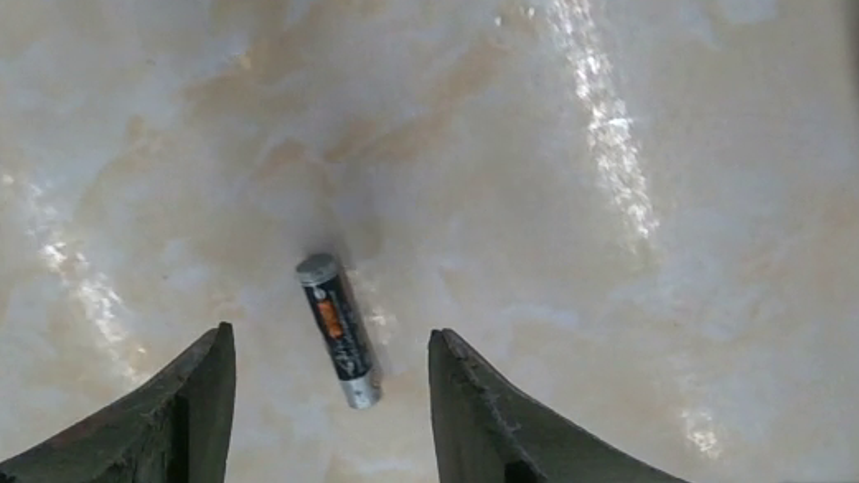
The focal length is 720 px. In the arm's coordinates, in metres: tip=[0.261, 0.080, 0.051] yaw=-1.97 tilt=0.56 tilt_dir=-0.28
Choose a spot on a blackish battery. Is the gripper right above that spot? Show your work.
Blackish battery: pixel (317, 271)
Spot straight below the gripper: (342, 285)
Error right in the picture: about -0.006 m
Error up in the picture: about 0.004 m
Picture right, in the arm's axes = (cos(yaw), sin(yaw)) = (cos(-1.97), sin(-1.97)) = (-0.389, -0.921)
Picture up, in the arm's axes = (-sin(yaw), cos(yaw)) = (0.921, -0.389)
Move = error right * picture right + error up * picture up = -0.006 * (-0.389, -0.921) + 0.004 * (0.921, -0.389) = (0.006, 0.004) m
New position = tip + move = (0.261, 0.080) + (0.006, 0.004) = (0.267, 0.084) m
Distance to move = sqrt(0.006^2 + 0.004^2) = 0.007 m
Lined up (within 0.02 m)? 0.007 < 0.02, so yes
